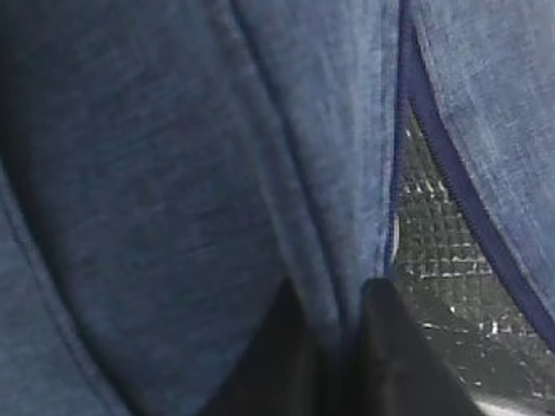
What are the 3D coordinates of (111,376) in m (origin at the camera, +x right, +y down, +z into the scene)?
(-0.025, 0.025, 0.129)

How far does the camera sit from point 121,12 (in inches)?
4.11

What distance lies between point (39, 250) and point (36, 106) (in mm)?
22

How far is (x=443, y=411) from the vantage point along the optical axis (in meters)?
0.084

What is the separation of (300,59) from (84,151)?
0.036m

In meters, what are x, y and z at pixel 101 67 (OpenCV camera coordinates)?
(-0.023, -0.019, 0.109)

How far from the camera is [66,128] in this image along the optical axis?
0.377 ft

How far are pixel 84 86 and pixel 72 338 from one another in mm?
39

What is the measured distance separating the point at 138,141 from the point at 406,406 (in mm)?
50

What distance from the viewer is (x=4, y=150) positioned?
0.398 ft

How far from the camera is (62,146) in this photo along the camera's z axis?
11.6 centimetres

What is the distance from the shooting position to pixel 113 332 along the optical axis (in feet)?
0.410

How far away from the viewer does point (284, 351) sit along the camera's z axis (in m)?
0.096

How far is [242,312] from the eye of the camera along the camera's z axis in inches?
4.48

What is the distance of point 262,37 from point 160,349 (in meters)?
0.051

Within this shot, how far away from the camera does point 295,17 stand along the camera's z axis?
96 mm

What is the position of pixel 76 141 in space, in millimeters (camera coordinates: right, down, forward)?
(-28, -9, 115)
